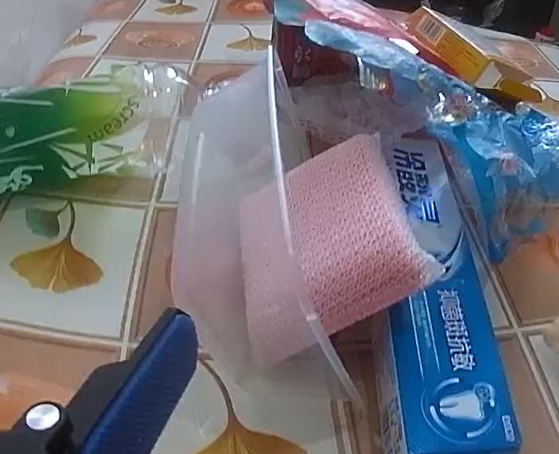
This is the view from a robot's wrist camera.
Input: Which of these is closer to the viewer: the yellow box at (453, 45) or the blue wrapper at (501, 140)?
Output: The blue wrapper is nearer the lens.
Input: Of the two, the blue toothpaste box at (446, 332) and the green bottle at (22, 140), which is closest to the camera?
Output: The blue toothpaste box is in front.
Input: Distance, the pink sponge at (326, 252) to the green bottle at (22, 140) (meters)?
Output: Roughly 0.18 m in a straight line.
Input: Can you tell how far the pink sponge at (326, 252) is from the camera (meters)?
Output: Looks like 0.20 m.
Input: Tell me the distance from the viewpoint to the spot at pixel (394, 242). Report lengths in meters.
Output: Roughly 0.19 m from the viewpoint.
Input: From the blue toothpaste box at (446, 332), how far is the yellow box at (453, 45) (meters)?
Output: Looks like 0.30 m.
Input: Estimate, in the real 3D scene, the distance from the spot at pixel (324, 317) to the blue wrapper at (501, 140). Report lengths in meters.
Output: Around 0.14 m, point to point.
